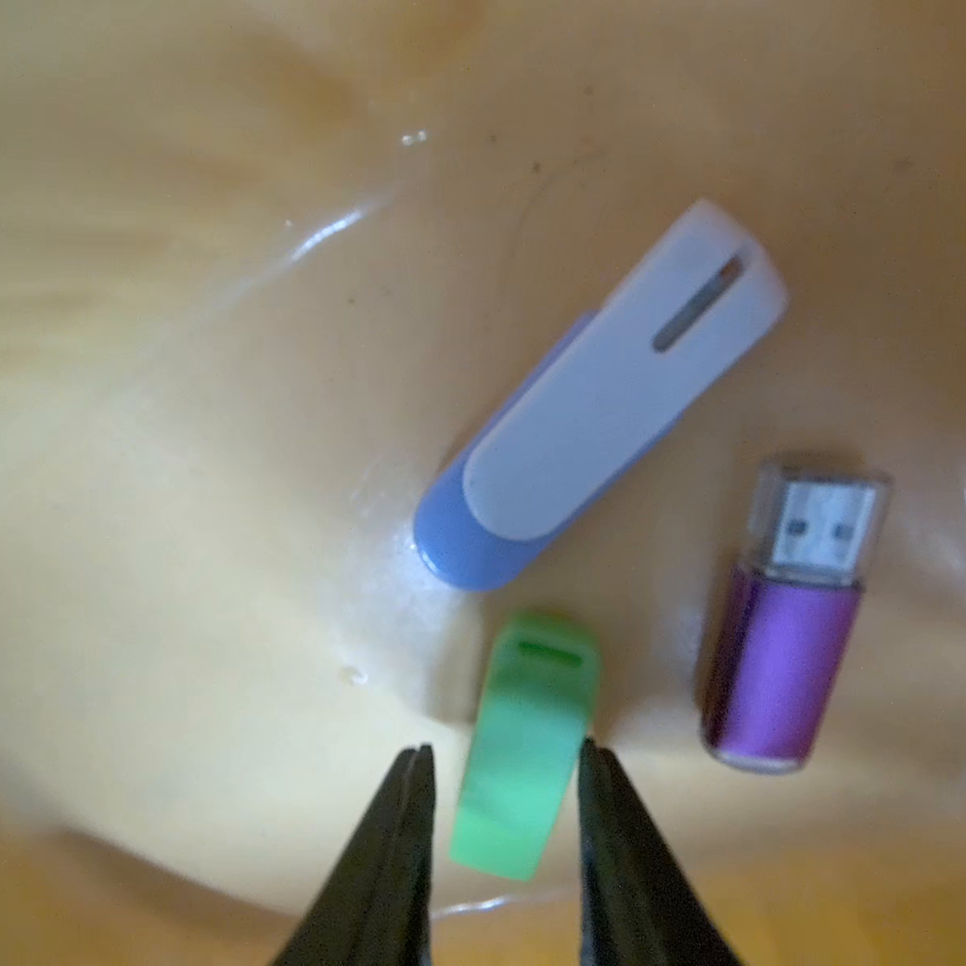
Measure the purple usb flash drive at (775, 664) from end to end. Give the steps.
Actual size ≈ 4.7 cm
Opposite edges: (748, 769), (827, 473)
Apparent size = √((827 - 748)² + (769 - 473)²) = 306 px
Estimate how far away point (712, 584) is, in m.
0.085
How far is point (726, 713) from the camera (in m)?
0.086
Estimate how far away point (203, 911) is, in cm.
13.8
